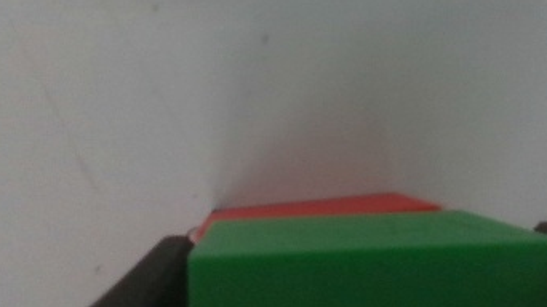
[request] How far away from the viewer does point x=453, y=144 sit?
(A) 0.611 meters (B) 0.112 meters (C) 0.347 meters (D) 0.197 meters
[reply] D
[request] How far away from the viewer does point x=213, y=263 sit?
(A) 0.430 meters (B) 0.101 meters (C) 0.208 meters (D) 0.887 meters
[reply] B
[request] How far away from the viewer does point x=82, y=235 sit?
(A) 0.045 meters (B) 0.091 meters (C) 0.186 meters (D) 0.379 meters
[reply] C
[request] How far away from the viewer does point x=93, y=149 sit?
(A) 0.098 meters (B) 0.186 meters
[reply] B
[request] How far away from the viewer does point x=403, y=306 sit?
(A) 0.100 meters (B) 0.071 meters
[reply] A
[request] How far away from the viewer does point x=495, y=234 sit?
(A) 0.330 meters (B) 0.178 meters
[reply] B
